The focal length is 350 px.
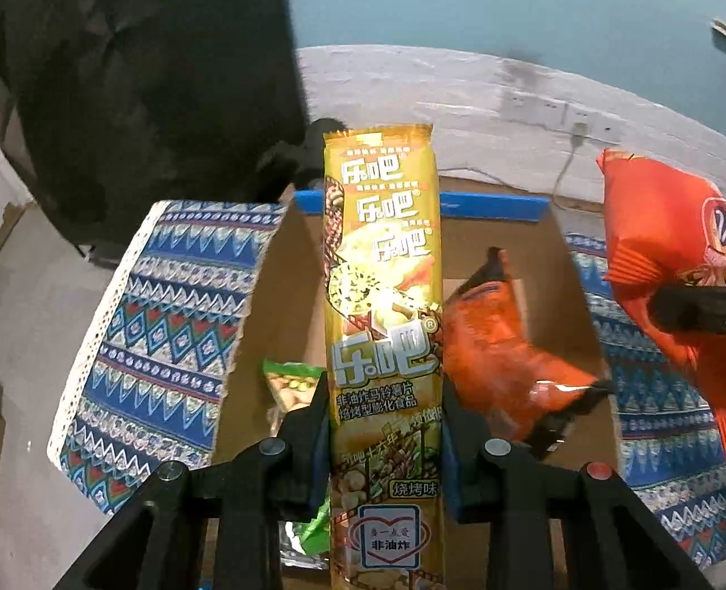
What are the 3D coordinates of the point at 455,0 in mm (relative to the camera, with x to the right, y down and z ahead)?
(187, -628, 516)

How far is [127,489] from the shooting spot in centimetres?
24.3

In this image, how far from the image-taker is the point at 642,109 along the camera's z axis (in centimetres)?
56.2

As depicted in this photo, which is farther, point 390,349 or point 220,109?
point 220,109

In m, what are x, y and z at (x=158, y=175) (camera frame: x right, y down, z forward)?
(-0.328, -0.187, 0.456)

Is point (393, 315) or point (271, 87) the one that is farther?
point (271, 87)

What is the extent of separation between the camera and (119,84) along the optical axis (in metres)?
0.306

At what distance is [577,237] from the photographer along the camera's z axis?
33.8 cm

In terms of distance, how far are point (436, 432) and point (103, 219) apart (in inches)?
27.80

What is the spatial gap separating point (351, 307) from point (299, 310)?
0.214 m

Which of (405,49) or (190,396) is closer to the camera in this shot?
(190,396)

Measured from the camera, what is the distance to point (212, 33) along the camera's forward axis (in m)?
0.405

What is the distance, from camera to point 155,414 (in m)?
0.301

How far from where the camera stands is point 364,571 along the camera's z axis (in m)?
0.079

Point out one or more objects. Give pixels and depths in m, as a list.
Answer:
- long yellow snack pack [384,307]: 0.099 m
- green bag [289,383]: 0.219 m
- orange bag [502,358]: 0.188 m
- red bag [671,257]: 0.076 m
- blue patterned cloth [159,330]: 0.353 m

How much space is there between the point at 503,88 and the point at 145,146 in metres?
0.758

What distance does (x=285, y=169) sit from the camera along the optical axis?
760 millimetres

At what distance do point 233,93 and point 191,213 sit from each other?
11.12 inches
